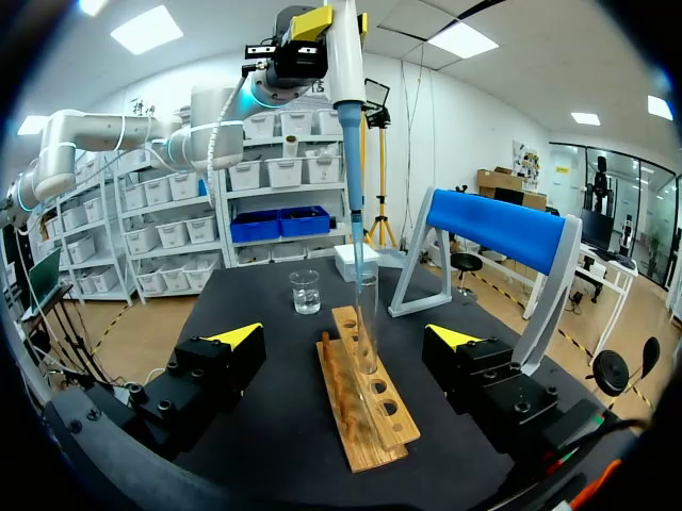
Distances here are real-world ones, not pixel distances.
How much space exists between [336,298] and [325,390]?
26.8 centimetres

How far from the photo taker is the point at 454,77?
2274mm

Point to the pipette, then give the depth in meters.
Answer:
(346,64), 0.116 meters

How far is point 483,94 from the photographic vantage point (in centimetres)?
247.8

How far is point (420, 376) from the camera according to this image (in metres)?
0.304

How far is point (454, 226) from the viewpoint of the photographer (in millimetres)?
336

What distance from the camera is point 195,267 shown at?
6.011ft

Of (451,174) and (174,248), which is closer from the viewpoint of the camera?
(174,248)

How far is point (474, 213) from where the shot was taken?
29.6 centimetres

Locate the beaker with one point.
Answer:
(306, 291)

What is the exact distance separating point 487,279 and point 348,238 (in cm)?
163.0

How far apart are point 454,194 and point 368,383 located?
0.317 metres

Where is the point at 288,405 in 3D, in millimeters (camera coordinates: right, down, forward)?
(-83, 224, 259)

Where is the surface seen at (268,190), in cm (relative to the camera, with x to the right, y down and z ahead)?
(-63.0, -48.1, 170.4)

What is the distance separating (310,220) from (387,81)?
6.475 feet

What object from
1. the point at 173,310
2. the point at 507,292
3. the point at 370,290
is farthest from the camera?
the point at 507,292

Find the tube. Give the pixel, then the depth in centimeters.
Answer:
[368,320], 20.3 centimeters

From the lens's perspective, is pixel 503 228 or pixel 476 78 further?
pixel 476 78

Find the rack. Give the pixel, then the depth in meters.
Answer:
(368, 405), 0.186 meters

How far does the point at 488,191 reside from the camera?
2.754m

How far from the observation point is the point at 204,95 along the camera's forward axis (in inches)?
9.56
